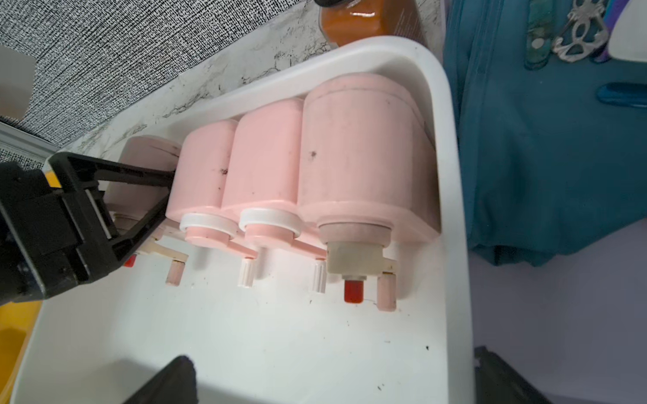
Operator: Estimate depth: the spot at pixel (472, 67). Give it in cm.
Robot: I'd estimate 18.4 cm.
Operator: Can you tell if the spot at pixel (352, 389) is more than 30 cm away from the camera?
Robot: No
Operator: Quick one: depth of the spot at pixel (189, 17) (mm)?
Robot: Its depth is about 433 mm.
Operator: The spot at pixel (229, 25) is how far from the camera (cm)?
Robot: The depth is 43.5 cm.
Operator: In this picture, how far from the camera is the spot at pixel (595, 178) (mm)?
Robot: Maybe 124 mm.
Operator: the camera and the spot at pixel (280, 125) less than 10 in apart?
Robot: Yes
